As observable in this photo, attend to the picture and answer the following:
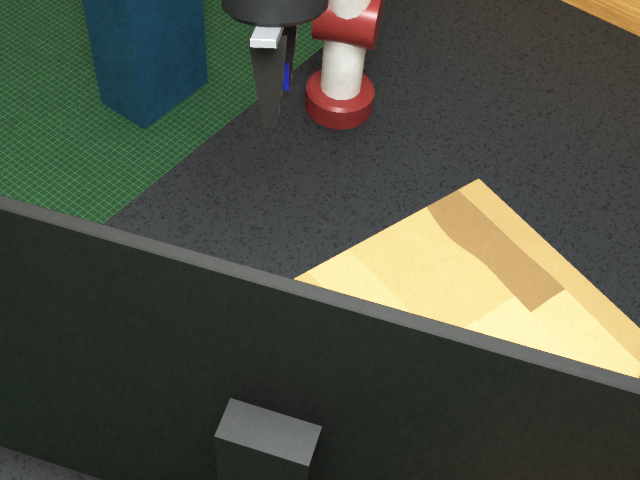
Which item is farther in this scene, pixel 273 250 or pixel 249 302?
pixel 273 250

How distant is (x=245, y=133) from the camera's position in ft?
3.33

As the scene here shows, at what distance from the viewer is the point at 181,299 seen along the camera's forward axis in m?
0.42

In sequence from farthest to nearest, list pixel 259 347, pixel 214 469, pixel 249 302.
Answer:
pixel 214 469, pixel 259 347, pixel 249 302

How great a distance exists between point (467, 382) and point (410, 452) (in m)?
0.09

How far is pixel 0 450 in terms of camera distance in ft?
2.47

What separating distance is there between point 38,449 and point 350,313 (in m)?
0.38

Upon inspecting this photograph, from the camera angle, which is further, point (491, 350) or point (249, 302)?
point (249, 302)

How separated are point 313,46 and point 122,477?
1893mm

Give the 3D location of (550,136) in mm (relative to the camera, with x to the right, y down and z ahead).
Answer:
(282, -126, 1044)

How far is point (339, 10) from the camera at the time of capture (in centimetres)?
90.7

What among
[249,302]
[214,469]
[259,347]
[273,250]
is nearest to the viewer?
[249,302]

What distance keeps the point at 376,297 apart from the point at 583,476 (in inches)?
17.77

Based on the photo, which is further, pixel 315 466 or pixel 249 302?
pixel 315 466

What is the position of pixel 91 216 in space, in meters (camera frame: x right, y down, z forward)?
(-0.526, -0.054, 1.968)

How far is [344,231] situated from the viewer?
36.67 inches

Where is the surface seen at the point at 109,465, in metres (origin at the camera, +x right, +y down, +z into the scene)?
(-0.157, 0.168, 0.637)

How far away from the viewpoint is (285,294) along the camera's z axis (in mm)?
394

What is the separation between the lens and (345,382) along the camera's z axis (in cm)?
43.9

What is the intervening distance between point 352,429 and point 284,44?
0.25 meters

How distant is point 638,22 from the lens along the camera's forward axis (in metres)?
1.17

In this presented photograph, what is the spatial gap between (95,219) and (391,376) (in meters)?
1.64

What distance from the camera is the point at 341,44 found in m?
0.95
